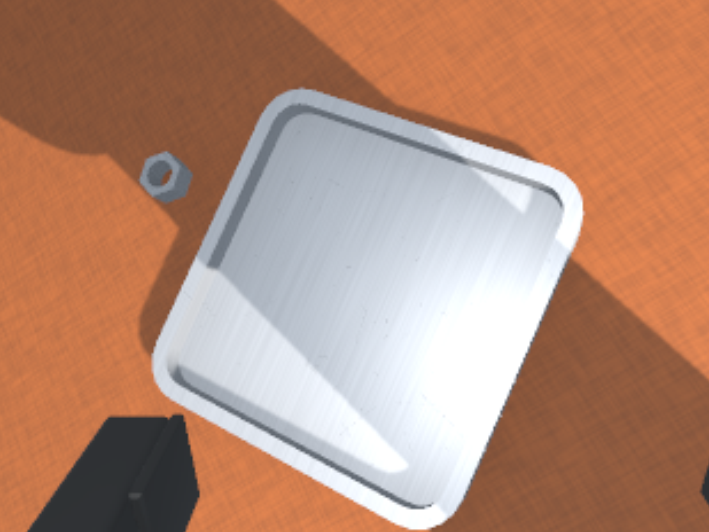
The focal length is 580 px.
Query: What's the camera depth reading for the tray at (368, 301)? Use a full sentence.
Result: From the lens, the tray at (368, 301) is about 20.0 centimetres away.
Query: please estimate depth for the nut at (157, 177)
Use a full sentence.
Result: The photo places the nut at (157, 177) at a depth of 24.0 centimetres.
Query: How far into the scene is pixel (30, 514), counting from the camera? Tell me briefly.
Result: Pixel (30, 514) sits 22.9 centimetres from the camera.
